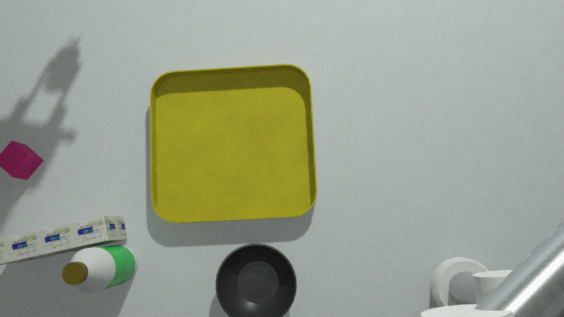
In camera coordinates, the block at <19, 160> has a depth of 84.3 centimetres.
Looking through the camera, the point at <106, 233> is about 77.7 centimetres away.
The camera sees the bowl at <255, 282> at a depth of 83.8 centimetres.
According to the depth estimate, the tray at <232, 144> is 87.1 centimetres from the camera.
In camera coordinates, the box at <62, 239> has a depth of 77.9 centimetres.
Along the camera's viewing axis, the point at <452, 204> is 84.3 centimetres out.
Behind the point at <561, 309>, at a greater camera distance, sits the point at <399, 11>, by 48.3 centimetres.
